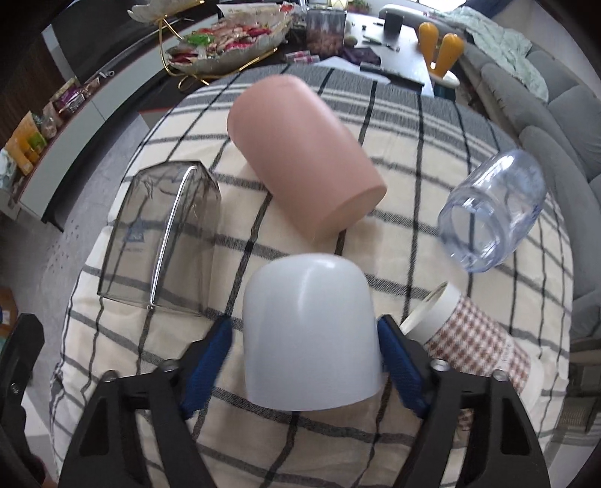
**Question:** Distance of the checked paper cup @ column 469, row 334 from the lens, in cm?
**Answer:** 8.8 cm

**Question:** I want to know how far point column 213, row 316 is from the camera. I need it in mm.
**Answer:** 145 mm

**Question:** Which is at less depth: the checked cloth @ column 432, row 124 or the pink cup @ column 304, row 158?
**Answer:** the pink cup

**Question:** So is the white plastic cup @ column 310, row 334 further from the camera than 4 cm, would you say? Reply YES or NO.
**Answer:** YES

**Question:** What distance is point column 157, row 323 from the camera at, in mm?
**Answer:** 141 mm

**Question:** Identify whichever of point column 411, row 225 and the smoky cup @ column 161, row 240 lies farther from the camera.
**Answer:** point column 411, row 225

